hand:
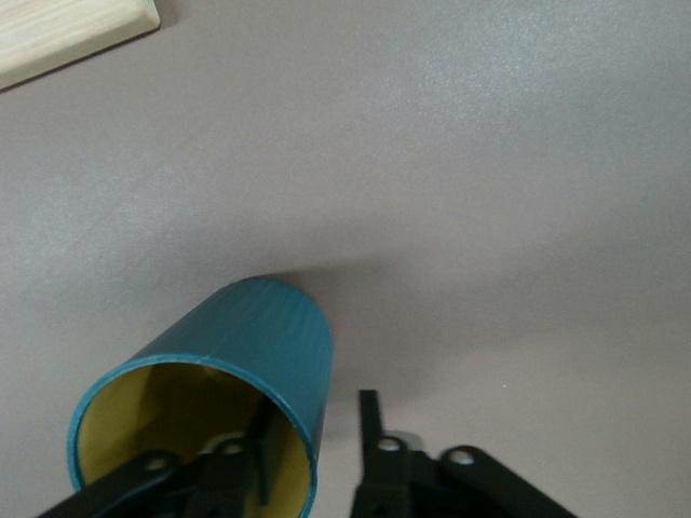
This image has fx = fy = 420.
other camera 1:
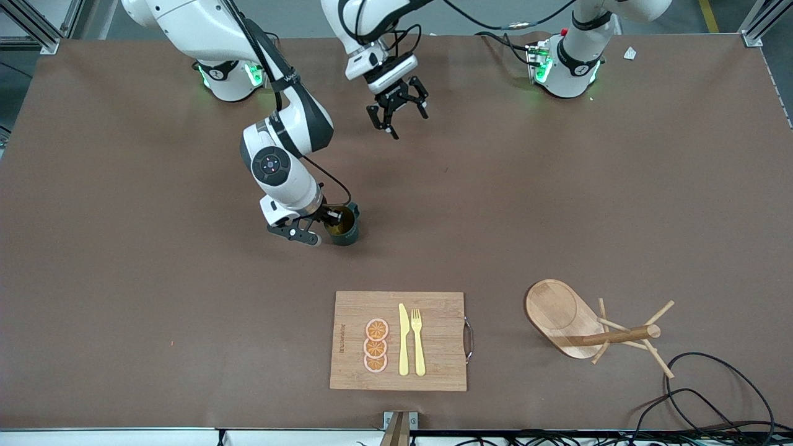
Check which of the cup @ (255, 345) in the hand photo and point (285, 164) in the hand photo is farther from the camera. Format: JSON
{"value": "point (285, 164) in the hand photo"}
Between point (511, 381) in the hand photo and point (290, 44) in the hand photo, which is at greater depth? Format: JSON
{"value": "point (511, 381) in the hand photo"}
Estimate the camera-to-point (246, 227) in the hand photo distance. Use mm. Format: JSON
{"value_mm": 209}
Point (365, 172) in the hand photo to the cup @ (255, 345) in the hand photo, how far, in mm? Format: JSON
{"value_mm": 101}
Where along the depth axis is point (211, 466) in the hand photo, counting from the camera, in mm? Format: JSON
{"value_mm": 108}
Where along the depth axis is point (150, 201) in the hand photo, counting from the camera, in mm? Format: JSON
{"value_mm": 208}
